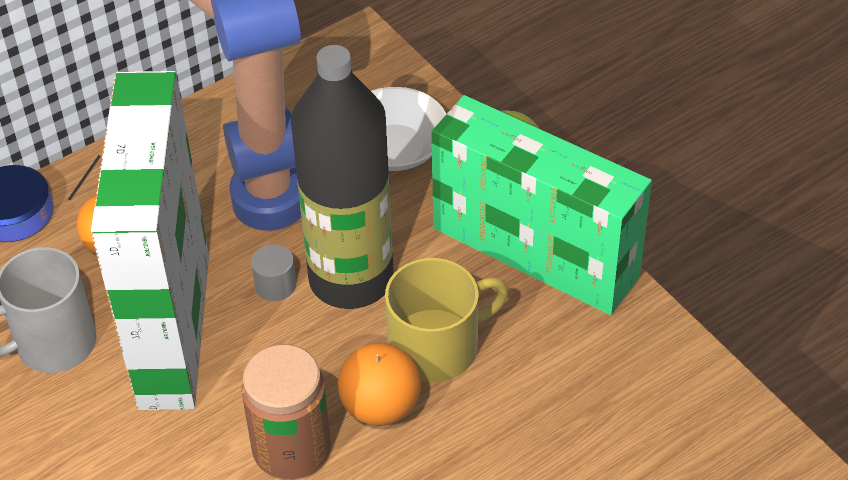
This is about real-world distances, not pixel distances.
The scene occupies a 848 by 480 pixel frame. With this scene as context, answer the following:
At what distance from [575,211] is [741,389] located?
239mm

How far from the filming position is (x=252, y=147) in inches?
66.88

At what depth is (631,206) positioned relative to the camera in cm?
159.8

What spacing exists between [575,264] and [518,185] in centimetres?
10.3

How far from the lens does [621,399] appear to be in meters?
1.637

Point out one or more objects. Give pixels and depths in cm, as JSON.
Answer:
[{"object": "bottle", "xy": [343, 184], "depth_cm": 156.9}, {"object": "jar", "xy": [286, 411], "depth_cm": 149.9}]

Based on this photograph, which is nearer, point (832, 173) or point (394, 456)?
point (394, 456)

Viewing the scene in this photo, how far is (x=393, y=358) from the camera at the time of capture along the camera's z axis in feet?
5.202

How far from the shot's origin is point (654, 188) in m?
2.945

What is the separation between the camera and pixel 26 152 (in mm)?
2328

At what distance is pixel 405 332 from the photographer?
1.604 metres

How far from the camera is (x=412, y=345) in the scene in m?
1.614

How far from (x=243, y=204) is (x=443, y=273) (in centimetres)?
24.2

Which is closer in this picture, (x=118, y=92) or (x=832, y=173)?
(x=118, y=92)

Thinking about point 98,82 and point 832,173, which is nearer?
point 98,82

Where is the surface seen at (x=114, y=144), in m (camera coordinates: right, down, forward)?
(-0.274, -0.085, 1.496)

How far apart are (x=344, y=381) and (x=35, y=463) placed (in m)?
0.304

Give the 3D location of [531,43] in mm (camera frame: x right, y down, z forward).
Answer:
(203, -370, 3184)
